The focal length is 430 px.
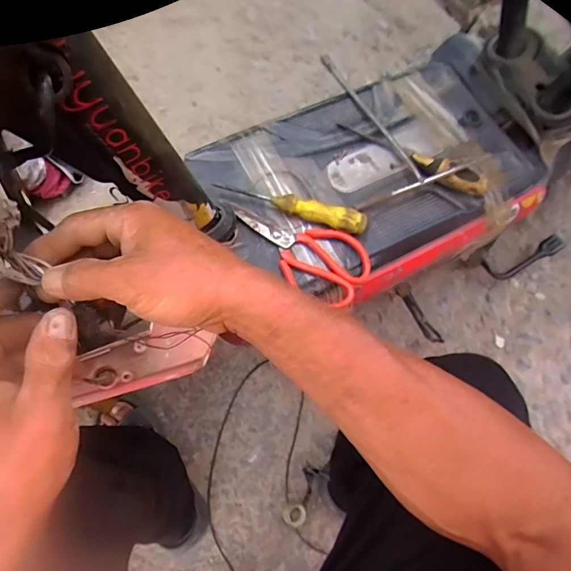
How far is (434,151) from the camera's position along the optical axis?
62.7 centimetres

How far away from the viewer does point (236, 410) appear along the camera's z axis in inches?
32.72

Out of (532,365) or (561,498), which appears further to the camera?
(532,365)

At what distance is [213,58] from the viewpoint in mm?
1134

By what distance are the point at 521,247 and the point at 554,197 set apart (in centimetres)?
21.1

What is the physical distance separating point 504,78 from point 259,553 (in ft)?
2.809

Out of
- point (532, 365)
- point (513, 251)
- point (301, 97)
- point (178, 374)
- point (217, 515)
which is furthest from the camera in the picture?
point (301, 97)

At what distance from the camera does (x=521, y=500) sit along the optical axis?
9.77 inches

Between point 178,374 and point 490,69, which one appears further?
point 490,69

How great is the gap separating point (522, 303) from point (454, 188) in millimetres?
497

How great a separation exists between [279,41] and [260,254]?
35.65 inches

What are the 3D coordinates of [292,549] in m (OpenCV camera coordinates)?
(0.012, 0.456, 0.749)

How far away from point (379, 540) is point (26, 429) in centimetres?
28.3

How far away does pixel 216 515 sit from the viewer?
0.765 meters

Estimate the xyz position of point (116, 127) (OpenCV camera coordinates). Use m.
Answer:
(-0.127, -0.118, 0.324)

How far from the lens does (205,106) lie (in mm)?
1091

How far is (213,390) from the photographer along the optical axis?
86.0cm

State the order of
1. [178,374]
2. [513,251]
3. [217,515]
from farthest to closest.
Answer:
[513,251] → [217,515] → [178,374]

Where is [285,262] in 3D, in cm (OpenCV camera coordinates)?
(0.0, -2.8, 53.2)

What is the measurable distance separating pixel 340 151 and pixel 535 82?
0.954ft

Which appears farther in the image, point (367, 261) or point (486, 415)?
point (367, 261)

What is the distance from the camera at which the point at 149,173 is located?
0.383 meters

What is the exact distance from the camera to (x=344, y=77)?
1.164m
